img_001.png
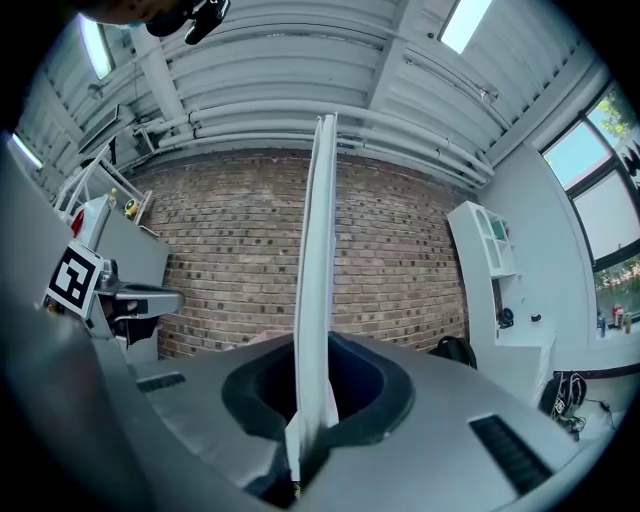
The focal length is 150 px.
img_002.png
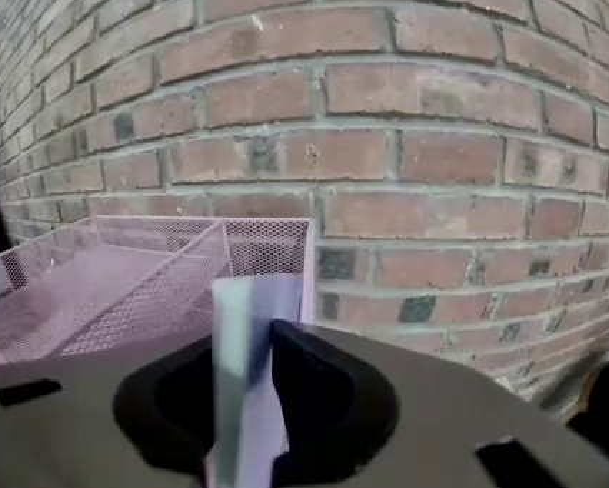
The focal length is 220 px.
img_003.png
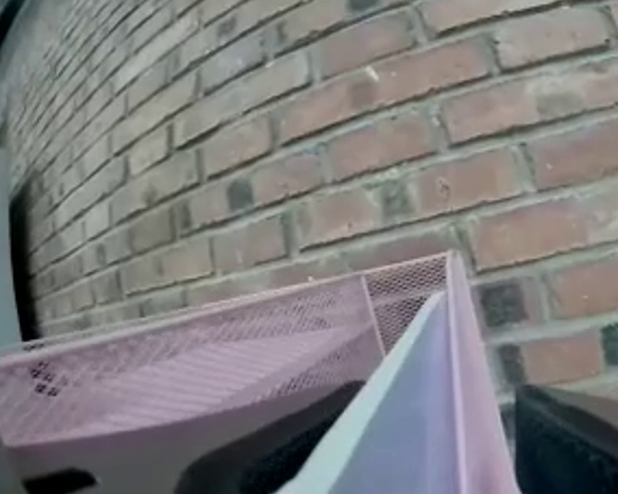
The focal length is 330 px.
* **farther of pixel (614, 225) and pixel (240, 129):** Pixel (240, 129)
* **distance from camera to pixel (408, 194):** 0.291 m
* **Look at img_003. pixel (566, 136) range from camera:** 0.209 m
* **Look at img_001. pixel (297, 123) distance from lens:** 0.974 m
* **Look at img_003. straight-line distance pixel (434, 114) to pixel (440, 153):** 0.039 m
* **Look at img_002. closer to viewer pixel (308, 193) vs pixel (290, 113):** Pixel (290, 113)
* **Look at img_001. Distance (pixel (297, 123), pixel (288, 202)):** 0.687 m
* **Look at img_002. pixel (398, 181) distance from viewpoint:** 0.195 m
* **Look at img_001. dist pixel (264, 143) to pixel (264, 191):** 0.621 m
